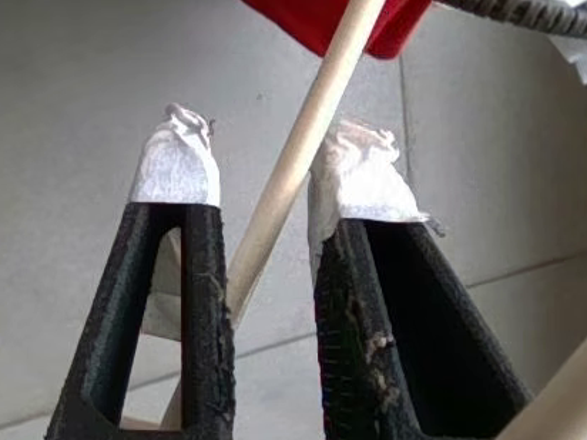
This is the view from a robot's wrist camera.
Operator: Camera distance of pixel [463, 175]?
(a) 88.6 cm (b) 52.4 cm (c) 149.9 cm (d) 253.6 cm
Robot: a
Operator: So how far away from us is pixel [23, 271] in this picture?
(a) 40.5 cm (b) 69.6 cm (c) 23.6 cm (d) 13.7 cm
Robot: b
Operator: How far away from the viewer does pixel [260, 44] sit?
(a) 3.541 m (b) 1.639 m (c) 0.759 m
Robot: c
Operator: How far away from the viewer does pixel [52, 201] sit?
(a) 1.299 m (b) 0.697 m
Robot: b
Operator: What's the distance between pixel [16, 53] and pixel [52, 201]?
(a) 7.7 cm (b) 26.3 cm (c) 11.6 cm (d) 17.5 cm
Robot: c
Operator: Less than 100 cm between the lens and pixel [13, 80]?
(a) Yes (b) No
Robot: a
